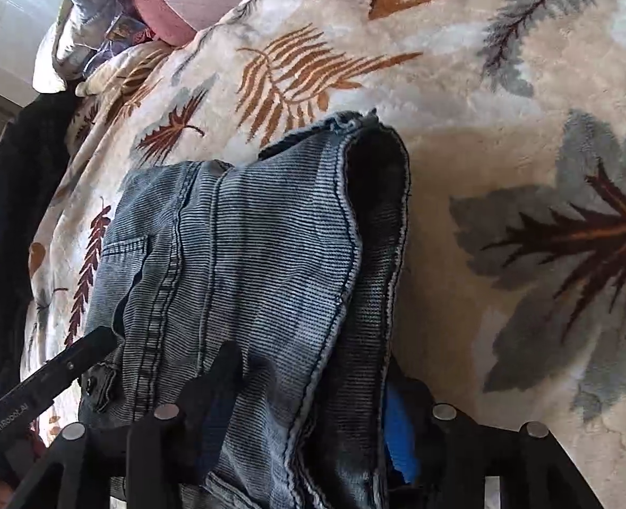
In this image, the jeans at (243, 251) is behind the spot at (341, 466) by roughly 4 centimeters.
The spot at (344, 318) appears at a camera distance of 10 centimeters.
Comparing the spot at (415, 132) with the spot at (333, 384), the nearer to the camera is the spot at (333, 384).
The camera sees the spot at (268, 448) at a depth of 10 centimeters.
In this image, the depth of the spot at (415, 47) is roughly 18 centimeters.
